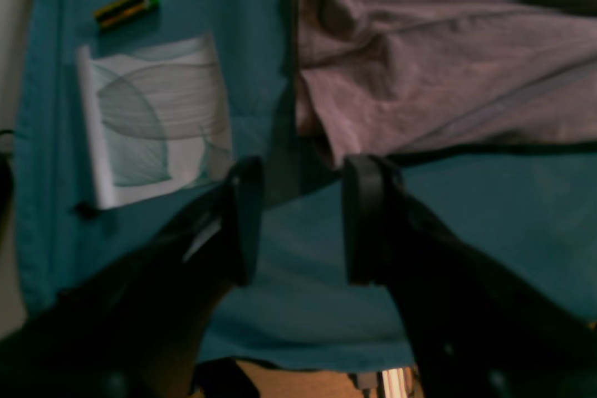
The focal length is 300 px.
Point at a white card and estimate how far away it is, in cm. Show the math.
Position in the image: (158, 119)
Edge pixels: (146, 48), (167, 193)
Apparent size = sqrt((167 - 146)^2 + (193 - 48)^2) = 147 px
Actual size ≈ 12.2 cm
Depth = focal length * actual size / apparent size = 300 * 12.2 / 147 = 24.9 cm
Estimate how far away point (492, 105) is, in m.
0.223
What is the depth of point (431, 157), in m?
0.236
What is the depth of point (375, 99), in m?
0.235
